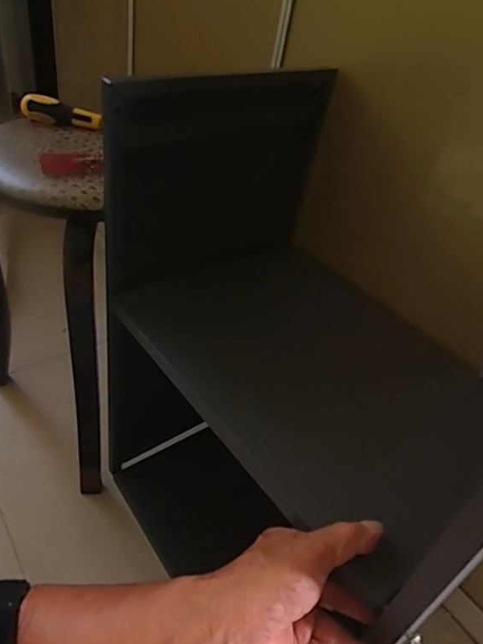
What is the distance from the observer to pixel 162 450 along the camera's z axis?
76.7cm

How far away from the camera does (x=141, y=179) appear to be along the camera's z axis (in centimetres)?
45.6

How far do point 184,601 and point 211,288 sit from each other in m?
0.403

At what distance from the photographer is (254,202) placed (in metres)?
0.576

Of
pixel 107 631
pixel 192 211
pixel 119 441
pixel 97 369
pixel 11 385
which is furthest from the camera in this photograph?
pixel 11 385

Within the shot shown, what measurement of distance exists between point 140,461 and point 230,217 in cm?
41.7

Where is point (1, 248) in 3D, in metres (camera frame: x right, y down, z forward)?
(-0.608, -0.188, 1.133)

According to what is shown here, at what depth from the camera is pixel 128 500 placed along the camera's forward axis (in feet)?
2.440

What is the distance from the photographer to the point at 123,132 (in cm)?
40.7

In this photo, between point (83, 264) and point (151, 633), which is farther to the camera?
point (83, 264)

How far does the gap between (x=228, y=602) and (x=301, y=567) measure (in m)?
0.049

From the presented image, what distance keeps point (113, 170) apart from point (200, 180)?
108mm

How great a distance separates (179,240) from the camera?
549 mm

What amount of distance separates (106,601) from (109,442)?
0.455m

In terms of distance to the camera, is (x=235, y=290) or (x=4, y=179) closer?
(x=4, y=179)

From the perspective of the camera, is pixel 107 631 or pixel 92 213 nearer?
pixel 107 631

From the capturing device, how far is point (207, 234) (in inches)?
22.36

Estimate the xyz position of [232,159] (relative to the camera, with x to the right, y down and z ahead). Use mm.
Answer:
(-13, -179, 515)

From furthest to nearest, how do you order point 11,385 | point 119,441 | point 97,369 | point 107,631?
point 11,385, point 119,441, point 97,369, point 107,631

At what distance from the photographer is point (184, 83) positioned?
1.360ft

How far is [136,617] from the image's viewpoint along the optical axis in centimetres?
26.1

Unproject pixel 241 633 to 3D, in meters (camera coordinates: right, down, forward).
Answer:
(-0.002, 0.172, 0.268)

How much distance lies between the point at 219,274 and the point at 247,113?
0.670 ft
